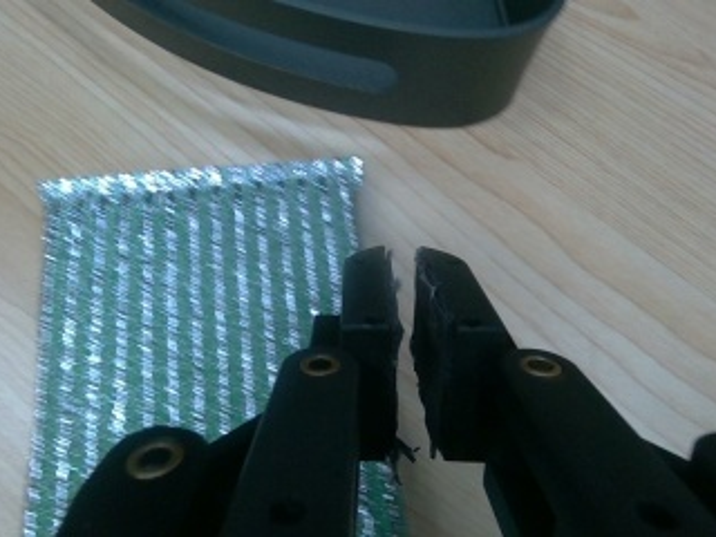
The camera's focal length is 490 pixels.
line length the spot at x=535, y=408 to the spot at x=168, y=437 (mm) ... 46
depth difference (the spot at x=529, y=157 farther than the spot at x=535, y=408) (mm) ... 108
the spot at x=7, y=300 depth (mm) ... 137
deeper of the spot at x=455, y=408 and the spot at x=265, y=316 ... spot at x=265, y=316
lens-to-spot at x=41, y=68 distance (mm) ... 165
viewer distance to the spot at x=168, y=437 (mm) ... 59
3D distance between the spot at x=7, y=300 and the spot at x=455, y=408 (mm) ... 131
